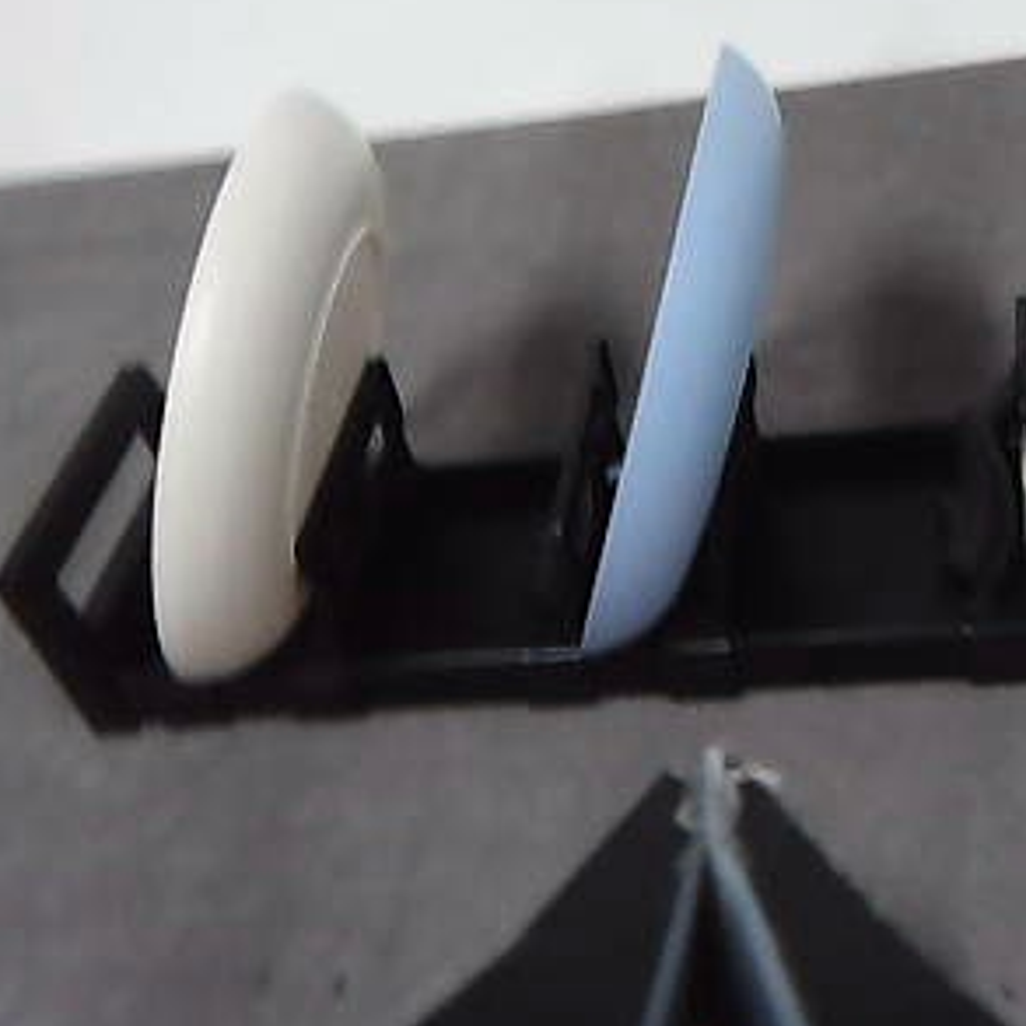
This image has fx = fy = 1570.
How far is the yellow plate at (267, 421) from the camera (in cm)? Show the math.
Real span ≈ 18.1 cm
Opposite edges: (200, 681), (332, 111)
Span in the image = √((332 - 200)² + (681 - 111)²) = 585 px
Depth = focal length · real span / span in the image = 1570 · 18.1 / 585 = 48.6 cm
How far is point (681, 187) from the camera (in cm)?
76.5
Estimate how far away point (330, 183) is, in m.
0.478
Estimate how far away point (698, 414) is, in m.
0.425
